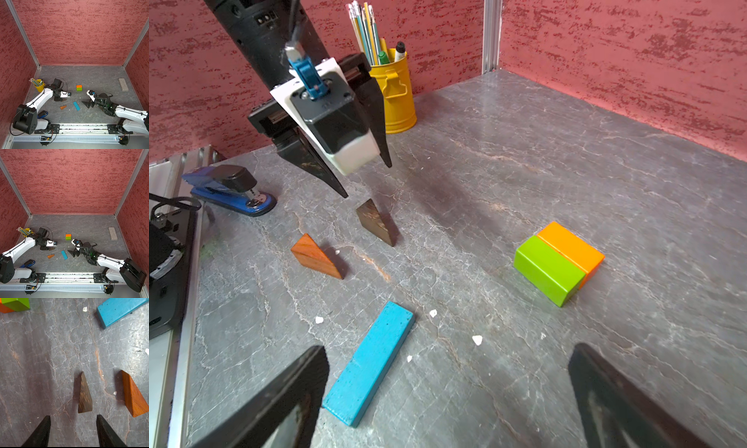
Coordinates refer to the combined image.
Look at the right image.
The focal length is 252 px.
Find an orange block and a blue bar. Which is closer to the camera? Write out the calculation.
Orange block: pixel (571, 244), depth ~ 25.8 cm
Blue bar: pixel (371, 361), depth ~ 21.2 cm
Depths: 21.2 < 25.8
Closer to the camera: blue bar
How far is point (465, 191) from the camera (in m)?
0.370
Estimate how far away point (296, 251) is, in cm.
27.9
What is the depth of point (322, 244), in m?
0.322
